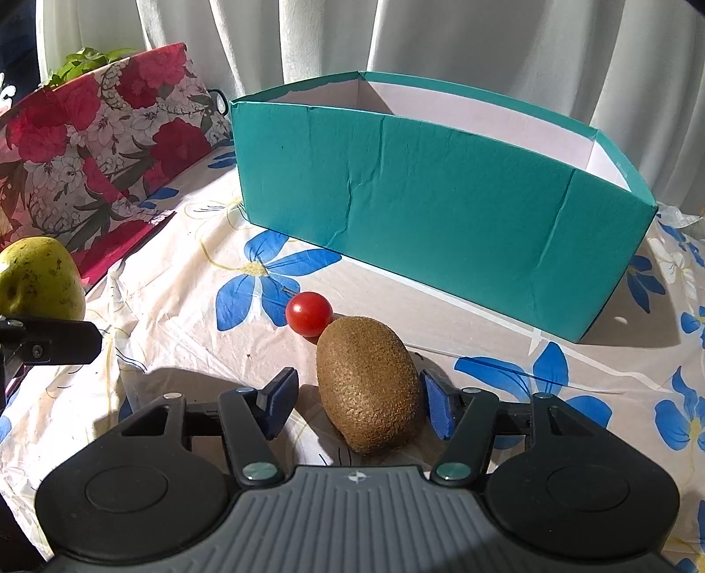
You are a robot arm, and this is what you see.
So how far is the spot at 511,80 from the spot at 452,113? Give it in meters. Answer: It's about 0.166 m.
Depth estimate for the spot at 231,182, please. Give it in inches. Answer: Approximately 13.3 in.
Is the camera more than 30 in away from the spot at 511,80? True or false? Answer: False
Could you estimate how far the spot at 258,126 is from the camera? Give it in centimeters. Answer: That's 20.0 cm.
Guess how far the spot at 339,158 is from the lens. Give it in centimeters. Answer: It's 18.8 cm away.
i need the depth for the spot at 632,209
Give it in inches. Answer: Roughly 4.7 in.
